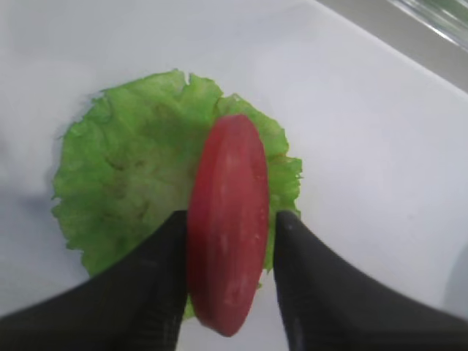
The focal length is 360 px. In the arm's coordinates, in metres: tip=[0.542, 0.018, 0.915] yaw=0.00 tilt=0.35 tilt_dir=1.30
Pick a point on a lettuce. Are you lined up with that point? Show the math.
Lettuce: at (125, 190)
Where the gripper would land: (234, 237)
Offset right in the picture ≈ -0.047 m
Offset up in the picture ≈ 0.010 m
Picture right, in the arm's axes = (cos(yaw), sin(yaw)) = (cos(0.00), sin(0.00)) = (1.000, 0.000)
Picture up, in the arm's axes = (-sin(yaw), cos(yaw)) = (0.000, 1.000)
Move = offset right × picture right + offset up × picture up = -0.047 × (1.000, 0.000) + 0.010 × (0.000, 1.000) = (-0.047, 0.010) m
New position = tip + move = (0.542, 0.018) + (-0.047, 0.010) = (0.495, 0.028) m
Distance to move = √((-0.047)² + 0.010²) = 0.048 m
Lined up (within 0.02 m)? 0.048 ≥ 0.02, so no
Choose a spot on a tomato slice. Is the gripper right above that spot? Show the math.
Tomato slice: at (228, 252)
Where the gripper would land: (234, 237)
Offset right in the picture ≈ -0.003 m
Offset up in the picture ≈ 0.000 m
Picture right, in the arm's axes = (cos(yaw), sin(yaw)) = (cos(0.00), sin(0.00)) = (1.000, 0.000)
Picture up, in the arm's axes = (-sin(yaw), cos(yaw)) = (0.000, 1.000)
Move = offset right × picture right + offset up × picture up = -0.003 × (1.000, 0.000) + 0.000 × (0.000, 1.000) = (-0.003, 0.000) m
New position = tip + move = (0.542, 0.018) + (-0.003, 0.000) = (0.539, 0.018) m
Distance to move = √((-0.003)² + 0.000²) = 0.003 m
Lined up (within 0.02 m)? 0.003 < 0.02, so yes
